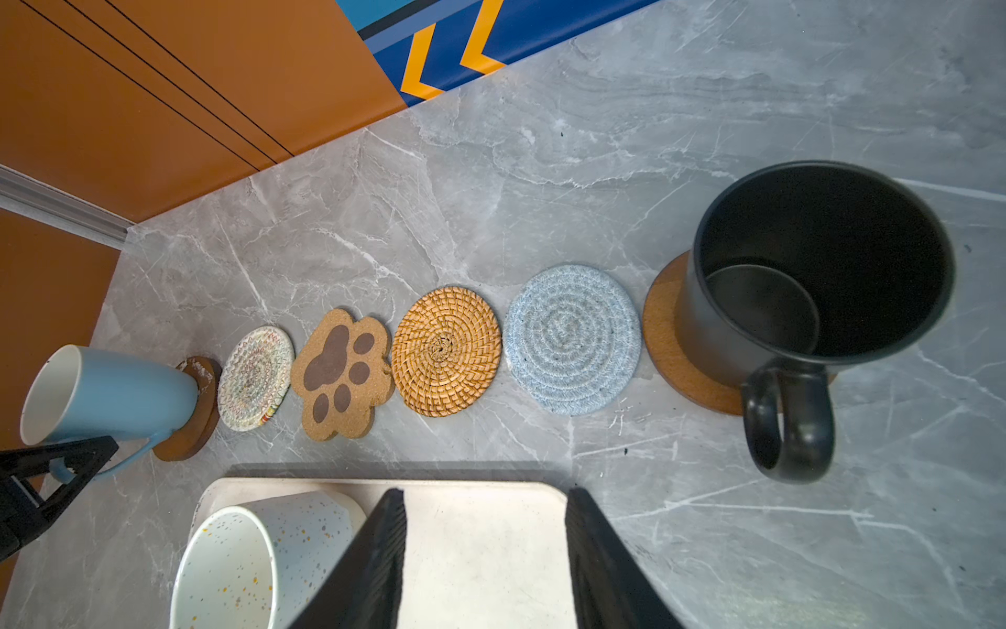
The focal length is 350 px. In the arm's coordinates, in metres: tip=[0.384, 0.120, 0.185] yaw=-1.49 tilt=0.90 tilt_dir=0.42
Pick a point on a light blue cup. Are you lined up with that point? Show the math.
Light blue cup: at (109, 392)
Going straight down, the gripper lands at: (583, 469)
Gap right in the image ≈ -0.406 m
Gap up in the image ≈ 0.060 m
Image right, in the arm's axes = (cos(yaw), sin(yaw)) = (cos(-1.49), sin(-1.49)) = (0.081, -0.997)
Image up, in the arm's axes = (-sin(yaw), cos(yaw)) = (0.997, 0.081)
Move = gap right * image right + gap up * image up = -0.406 * (0.081, -0.997) + 0.060 * (0.997, 0.081) = (0.027, 0.410) m
Target = tip + move = (0.384, 0.120) + (0.027, 0.410) = (0.411, 0.530) m
Distance to move = sqrt(0.027^2 + 0.410^2) = 0.411 m
Lined up (within 0.02 m)? 0.411 >= 0.02, so no
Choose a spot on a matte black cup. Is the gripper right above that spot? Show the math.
Matte black cup: at (816, 273)
Going straight down, the gripper lands at: (583, 469)
Gap right in the image ≈ 0.142 m
Gap up in the image ≈ 0.097 m
Image right, in the arm's axes = (cos(yaw), sin(yaw)) = (cos(-1.49), sin(-1.49)) = (0.081, -0.997)
Image up, in the arm's axes = (-sin(yaw), cos(yaw)) = (0.997, 0.081)
Move = gap right * image right + gap up * image up = 0.142 * (0.081, -0.997) + 0.097 * (0.997, 0.081) = (0.108, -0.134) m
Target = tip + move = (0.384, 0.120) + (0.108, -0.134) = (0.492, -0.014) m
Distance to move = sqrt(0.108^2 + (-0.134)^2) = 0.172 m
Lined up (within 0.02 m)? 0.172 >= 0.02, so no
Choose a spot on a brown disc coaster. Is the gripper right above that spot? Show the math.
Brown disc coaster: at (200, 402)
Going straight down, the gripper lands at: (583, 469)
Gap right in the image ≈ -0.413 m
Gap up in the image ≈ 0.059 m
Image right, in the arm's axes = (cos(yaw), sin(yaw)) = (cos(-1.49), sin(-1.49)) = (0.081, -0.997)
Image up, in the arm's axes = (-sin(yaw), cos(yaw)) = (0.997, 0.081)
Move = gap right * image right + gap up * image up = -0.413 * (0.081, -0.997) + 0.059 * (0.997, 0.081) = (0.025, 0.417) m
Target = tip + move = (0.384, 0.120) + (0.025, 0.417) = (0.409, 0.537) m
Distance to move = sqrt(0.025^2 + 0.417^2) = 0.418 m
Lined up (within 0.02 m)? 0.418 >= 0.02, so no
